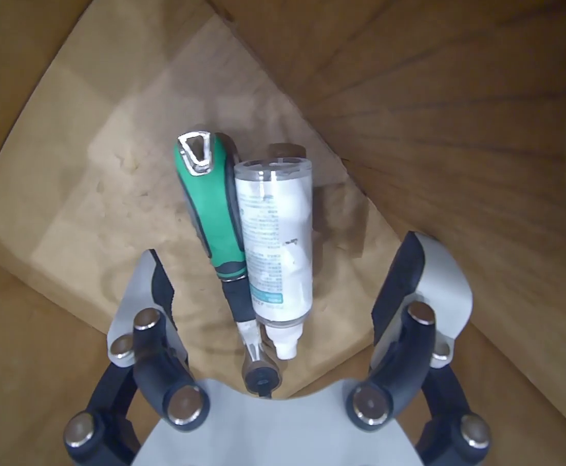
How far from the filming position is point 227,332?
20.3 centimetres

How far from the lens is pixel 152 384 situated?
0.214ft

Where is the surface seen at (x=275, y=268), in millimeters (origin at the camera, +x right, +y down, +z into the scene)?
(-4, 20, 134)

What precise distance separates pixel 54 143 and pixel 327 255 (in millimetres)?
180

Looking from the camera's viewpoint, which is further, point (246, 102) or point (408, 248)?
point (246, 102)

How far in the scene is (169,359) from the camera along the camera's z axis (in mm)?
71

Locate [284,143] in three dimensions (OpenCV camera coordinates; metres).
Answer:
(0.001, -0.051, 0.145)

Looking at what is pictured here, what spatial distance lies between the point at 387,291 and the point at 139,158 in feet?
0.489

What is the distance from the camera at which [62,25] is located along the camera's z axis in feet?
0.353

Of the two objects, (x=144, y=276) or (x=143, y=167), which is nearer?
(x=144, y=276)

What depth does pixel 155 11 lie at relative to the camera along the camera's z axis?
11.5 centimetres

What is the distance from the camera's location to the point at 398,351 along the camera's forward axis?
2.64 inches

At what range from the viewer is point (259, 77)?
0.424 feet

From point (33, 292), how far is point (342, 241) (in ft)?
0.719

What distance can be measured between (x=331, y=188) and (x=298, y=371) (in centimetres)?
16.7

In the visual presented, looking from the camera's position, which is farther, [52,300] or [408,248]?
[52,300]

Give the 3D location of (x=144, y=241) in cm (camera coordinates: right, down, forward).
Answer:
(-9.1, 0.7, 16.7)

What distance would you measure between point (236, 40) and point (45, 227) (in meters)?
0.163

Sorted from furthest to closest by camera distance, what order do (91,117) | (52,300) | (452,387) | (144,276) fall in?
(52,300) > (91,117) > (144,276) > (452,387)

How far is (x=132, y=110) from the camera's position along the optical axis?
134 mm

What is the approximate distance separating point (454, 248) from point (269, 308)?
10.0 centimetres

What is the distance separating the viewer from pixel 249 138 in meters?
0.143

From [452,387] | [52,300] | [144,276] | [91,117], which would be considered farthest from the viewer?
[52,300]
